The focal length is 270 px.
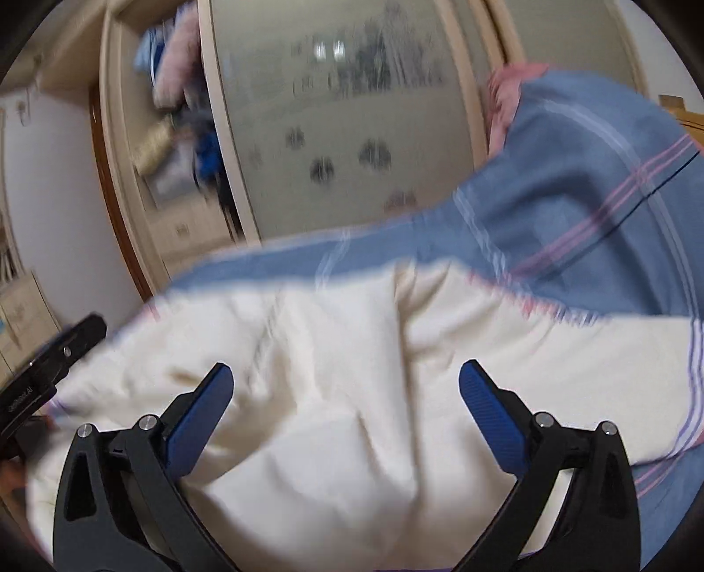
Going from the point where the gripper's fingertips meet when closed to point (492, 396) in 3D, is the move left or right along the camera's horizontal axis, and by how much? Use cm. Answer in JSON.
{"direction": "right", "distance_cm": 5.0}

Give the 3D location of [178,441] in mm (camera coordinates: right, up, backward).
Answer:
(-50, -46, -59)

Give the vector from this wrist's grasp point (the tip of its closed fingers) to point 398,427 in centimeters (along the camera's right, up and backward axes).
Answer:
(3.9, -7.4, -6.3)

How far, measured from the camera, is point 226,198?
0.84 meters

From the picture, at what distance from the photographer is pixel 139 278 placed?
1.64 metres

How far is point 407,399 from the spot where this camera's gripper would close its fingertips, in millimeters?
114

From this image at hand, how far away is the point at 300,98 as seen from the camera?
0.65 m

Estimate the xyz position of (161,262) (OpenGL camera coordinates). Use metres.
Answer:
(-0.865, 0.117, -1.037)

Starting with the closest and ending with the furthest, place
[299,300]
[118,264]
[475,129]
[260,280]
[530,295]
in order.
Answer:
[299,300]
[530,295]
[260,280]
[475,129]
[118,264]

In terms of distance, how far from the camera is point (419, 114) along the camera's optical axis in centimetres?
65.2

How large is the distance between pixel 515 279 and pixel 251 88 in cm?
86.4

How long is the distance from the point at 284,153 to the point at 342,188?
21.3 centimetres

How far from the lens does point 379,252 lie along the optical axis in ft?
1.88

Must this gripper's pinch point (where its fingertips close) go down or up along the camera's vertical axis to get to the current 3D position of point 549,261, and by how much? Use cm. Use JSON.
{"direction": "up", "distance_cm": 7.7}

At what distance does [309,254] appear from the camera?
0.64 meters

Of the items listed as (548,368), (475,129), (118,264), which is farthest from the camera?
(118,264)

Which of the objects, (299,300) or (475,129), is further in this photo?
(475,129)

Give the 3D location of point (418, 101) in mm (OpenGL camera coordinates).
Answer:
(205, 541, -631)

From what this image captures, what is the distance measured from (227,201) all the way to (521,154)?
88.2cm

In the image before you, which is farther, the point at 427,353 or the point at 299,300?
the point at 299,300

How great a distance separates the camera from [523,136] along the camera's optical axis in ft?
1.26

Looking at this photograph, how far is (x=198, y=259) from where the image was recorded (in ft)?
3.35

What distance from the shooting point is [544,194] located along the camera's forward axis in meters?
0.33

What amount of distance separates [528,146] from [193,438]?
0.59m

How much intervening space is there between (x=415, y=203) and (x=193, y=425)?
0.83m

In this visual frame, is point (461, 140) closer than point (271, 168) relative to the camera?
Yes

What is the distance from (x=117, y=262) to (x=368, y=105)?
2.04m
